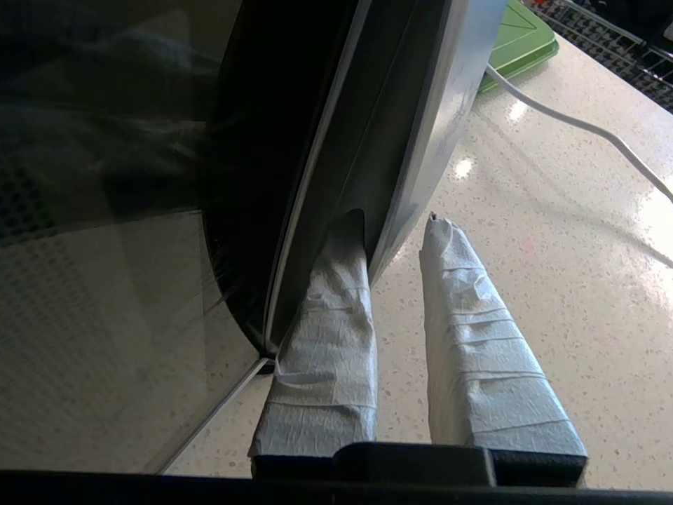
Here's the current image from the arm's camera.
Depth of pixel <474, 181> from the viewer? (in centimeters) about 36.0 centimeters
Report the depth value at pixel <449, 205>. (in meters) about 0.346 meters
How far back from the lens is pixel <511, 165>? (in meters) about 0.375 meters
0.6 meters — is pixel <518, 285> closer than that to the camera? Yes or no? yes
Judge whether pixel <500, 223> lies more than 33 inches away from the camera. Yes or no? no
